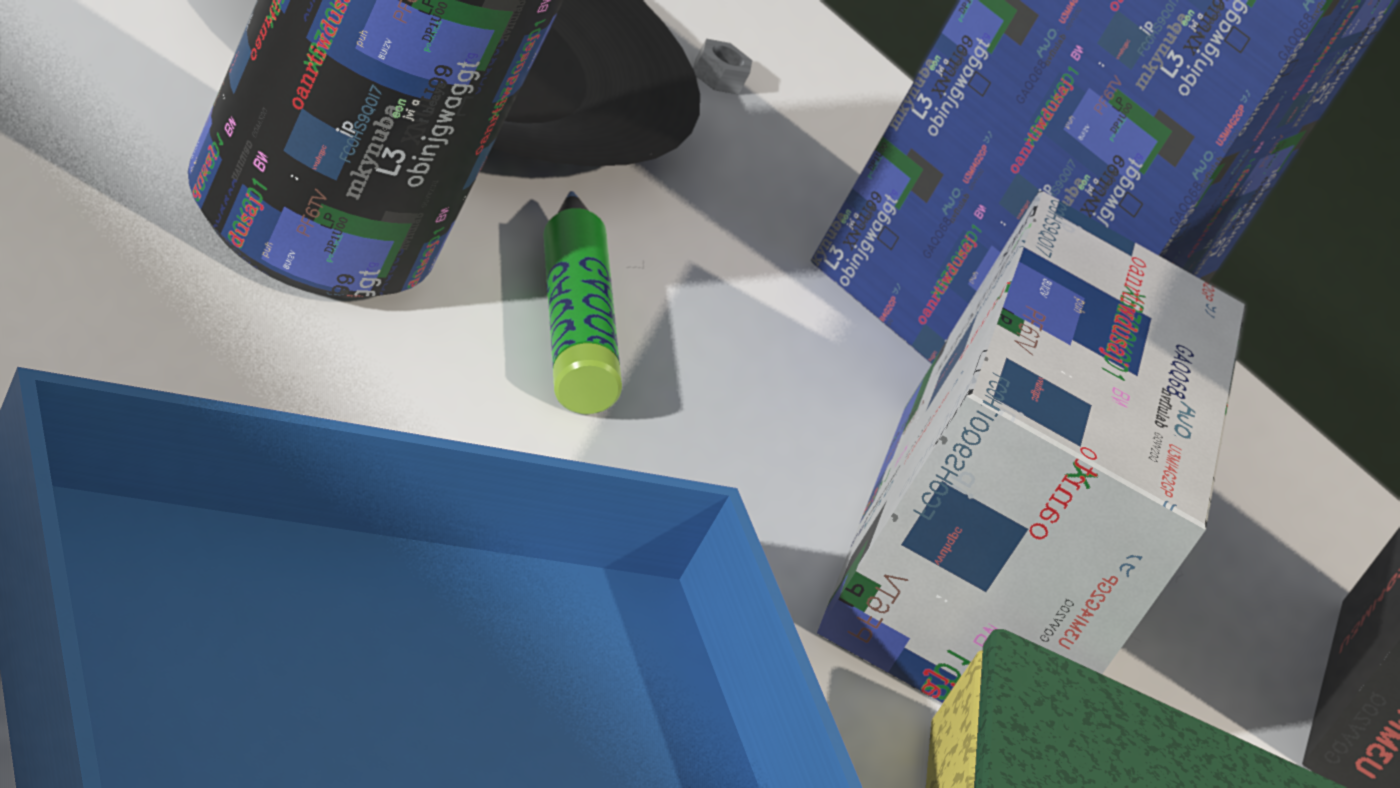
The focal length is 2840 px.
Range to the nut near x=722, y=66? Roughly is fine. 87 cm
Can you tell how far the point at x=94, y=521 is from the camera? Roughly is fine. 59 cm
Find the distance between the point at x=701, y=536 and the point at x=1079, y=97. Roughly is fine. 18 cm
Please report the distance between the lens and the point at x=414, y=416. Roughly is fine. 68 cm
What's the distance from my viewpoint to the box near x=1044, y=459? Roughly is fine. 64 cm
